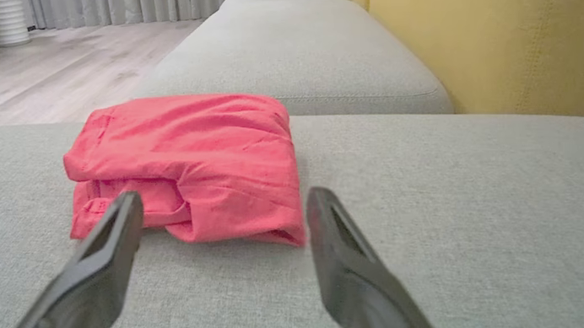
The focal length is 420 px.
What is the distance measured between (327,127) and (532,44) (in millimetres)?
345

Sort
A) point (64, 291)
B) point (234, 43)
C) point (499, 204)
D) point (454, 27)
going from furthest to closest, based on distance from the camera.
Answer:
point (234, 43), point (454, 27), point (499, 204), point (64, 291)

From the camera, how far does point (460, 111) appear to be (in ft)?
2.49

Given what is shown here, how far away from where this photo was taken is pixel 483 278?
0.821 feet

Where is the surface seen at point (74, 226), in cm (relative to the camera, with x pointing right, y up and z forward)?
(-14.3, -4.2, 25.5)

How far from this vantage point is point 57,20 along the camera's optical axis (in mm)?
3569

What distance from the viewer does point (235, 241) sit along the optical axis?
0.27m

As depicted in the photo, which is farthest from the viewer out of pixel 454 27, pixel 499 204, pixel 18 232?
pixel 454 27

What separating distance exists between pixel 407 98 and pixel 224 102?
1.387 feet

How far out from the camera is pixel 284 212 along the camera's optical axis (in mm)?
251

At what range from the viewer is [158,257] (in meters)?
0.25

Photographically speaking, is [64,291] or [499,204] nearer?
[64,291]

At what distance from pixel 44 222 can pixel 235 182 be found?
0.15 meters

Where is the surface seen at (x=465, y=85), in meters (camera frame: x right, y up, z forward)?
(0.282, 0.130, 0.743)

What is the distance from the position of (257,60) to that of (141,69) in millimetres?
1612

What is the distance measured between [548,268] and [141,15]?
12.898 feet

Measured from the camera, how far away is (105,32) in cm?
324.2

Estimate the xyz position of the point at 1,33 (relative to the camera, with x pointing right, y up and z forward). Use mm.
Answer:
(-2196, 1005, 2828)

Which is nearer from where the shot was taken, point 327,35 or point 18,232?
point 18,232

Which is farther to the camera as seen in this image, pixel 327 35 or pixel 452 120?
pixel 327 35

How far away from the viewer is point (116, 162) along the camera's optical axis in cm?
26.6

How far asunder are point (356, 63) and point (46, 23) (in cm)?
387.8

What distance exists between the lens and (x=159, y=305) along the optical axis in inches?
8.68
